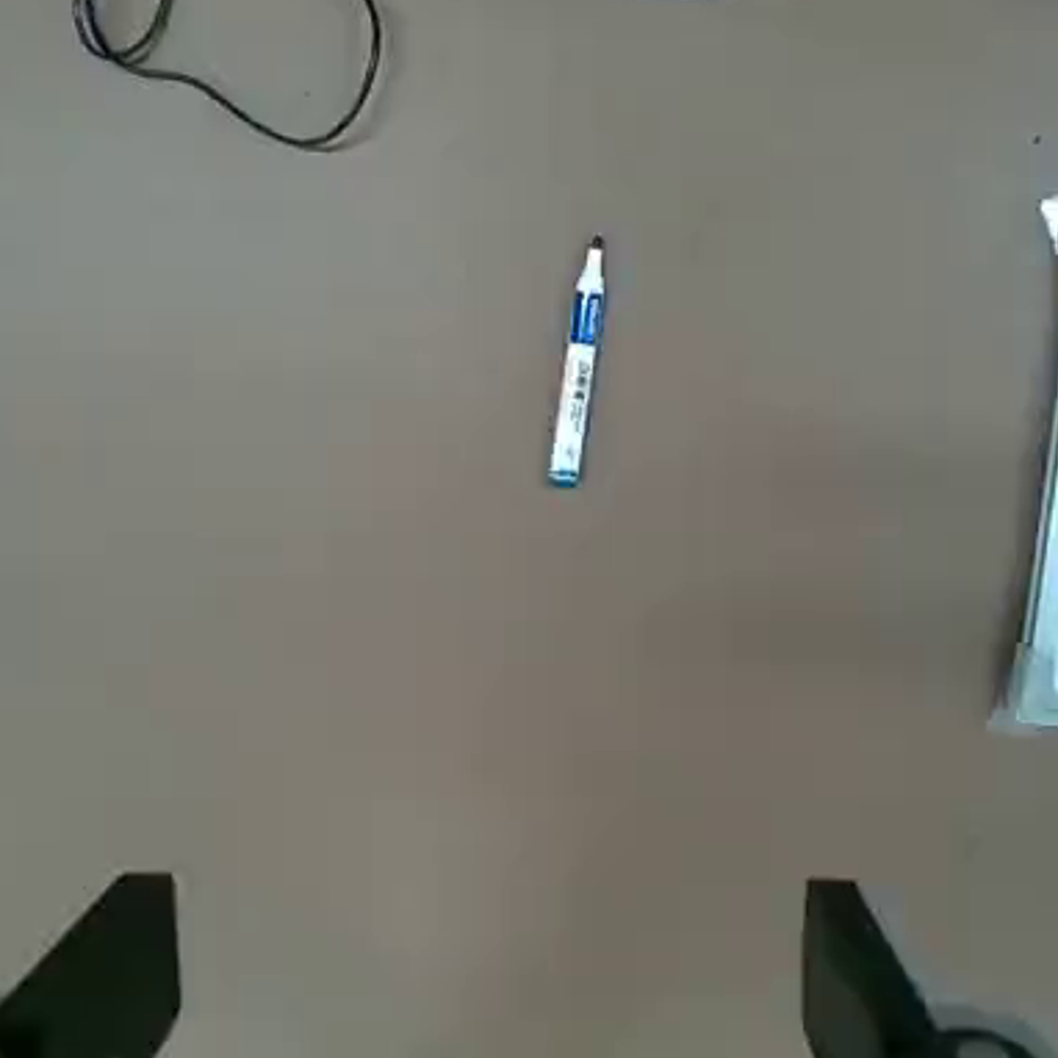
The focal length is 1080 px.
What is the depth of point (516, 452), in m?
0.608
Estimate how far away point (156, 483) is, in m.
0.617
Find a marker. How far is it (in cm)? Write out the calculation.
Position in the image: (588, 294)
Edges: (562, 486), (599, 240)
Apparent size = sqrt((599 - 562)^2 + (486 - 240)^2) = 249 px
Real size ≈ 13.5 cm
Distance from the camera = focal length * real size / apparent size = 1080 * 13.5 / 249 = 58.6 cm
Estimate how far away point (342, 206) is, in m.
0.585
